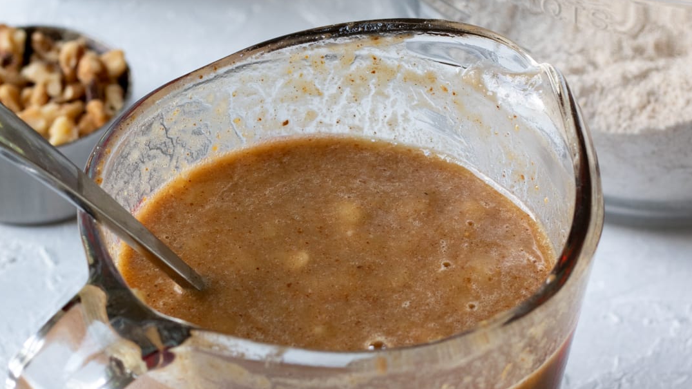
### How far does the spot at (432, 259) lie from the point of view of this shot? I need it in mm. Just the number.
493

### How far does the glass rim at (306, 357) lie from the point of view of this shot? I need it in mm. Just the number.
427

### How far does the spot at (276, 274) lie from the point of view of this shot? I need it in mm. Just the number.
490

